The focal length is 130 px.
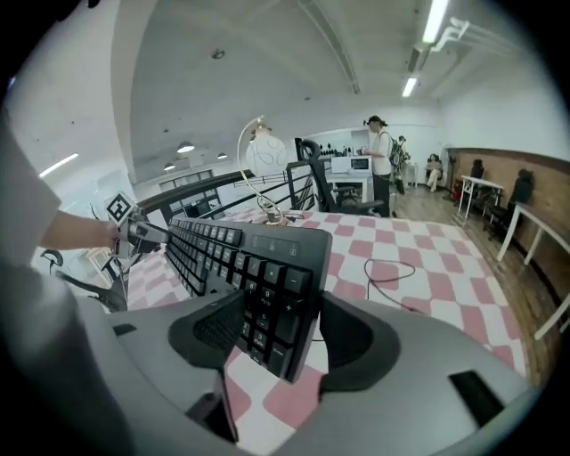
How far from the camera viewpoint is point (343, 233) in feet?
1.459

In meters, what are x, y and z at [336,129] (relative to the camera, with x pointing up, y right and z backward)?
(4.457, 2.498, -5.114)

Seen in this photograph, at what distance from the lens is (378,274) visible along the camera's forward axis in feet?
0.862

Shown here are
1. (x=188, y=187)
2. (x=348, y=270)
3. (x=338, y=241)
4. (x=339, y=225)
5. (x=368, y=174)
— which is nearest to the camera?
(x=348, y=270)

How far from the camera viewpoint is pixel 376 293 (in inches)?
8.83

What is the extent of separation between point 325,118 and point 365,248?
6.830 meters

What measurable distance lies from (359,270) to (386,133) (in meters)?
2.375

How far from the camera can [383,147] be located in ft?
5.104

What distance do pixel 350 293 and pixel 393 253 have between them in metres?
0.192

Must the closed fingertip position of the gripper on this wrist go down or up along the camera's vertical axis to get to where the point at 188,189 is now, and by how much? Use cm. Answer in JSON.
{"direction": "up", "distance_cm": 30.3}

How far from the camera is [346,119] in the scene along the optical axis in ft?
14.950

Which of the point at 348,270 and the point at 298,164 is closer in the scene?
the point at 348,270

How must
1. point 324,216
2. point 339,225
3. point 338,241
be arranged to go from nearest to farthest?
point 338,241 < point 339,225 < point 324,216

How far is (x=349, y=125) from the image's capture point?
4632mm

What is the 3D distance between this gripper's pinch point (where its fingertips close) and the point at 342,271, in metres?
0.252

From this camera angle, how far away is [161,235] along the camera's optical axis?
0.307m

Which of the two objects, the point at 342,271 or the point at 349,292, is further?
the point at 342,271

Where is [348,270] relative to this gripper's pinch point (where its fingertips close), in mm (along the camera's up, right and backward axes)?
(-51, 169, -191)

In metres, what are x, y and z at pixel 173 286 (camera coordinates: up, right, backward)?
(-0.181, -0.330, -0.327)

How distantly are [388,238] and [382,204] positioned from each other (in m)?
0.724

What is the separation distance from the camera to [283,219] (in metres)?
0.535

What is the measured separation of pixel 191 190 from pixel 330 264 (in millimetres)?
921

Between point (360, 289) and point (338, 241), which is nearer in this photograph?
point (360, 289)

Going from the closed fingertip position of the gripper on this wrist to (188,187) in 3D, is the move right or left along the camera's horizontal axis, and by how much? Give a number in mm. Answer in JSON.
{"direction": "left", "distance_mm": 607}

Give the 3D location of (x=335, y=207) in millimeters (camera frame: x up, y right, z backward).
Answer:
(158, 442, -1056)

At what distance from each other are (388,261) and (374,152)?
2.145 m

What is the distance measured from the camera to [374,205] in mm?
894
